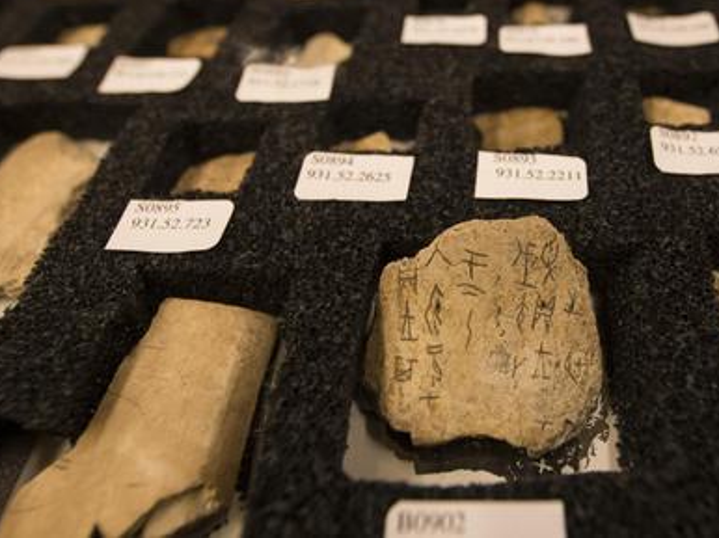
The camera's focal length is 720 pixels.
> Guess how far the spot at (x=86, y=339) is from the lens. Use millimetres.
Around 129 mm.
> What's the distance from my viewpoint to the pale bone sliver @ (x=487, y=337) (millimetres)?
Roughly 124 mm.
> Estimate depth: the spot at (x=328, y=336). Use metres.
I'd estimate 0.127 m.
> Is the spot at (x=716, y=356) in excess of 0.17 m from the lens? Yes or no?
No
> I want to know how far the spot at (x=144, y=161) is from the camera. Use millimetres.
160 mm or so.
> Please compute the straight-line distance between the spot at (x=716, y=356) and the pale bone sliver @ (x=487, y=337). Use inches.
I get 1.5 in.
